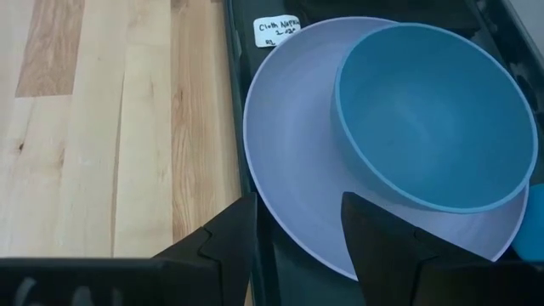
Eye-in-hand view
> distance camera pixel (482, 168)
Round it.
Around 8 in
> 4 in: is the plate at (289, 127) farther than that from the camera?
Yes
> From the camera, how far is pixel (465, 202)? Round it.
Around 7 in
> Depth of pixel (177, 57) from the viewer? Round it.
Around 11 in
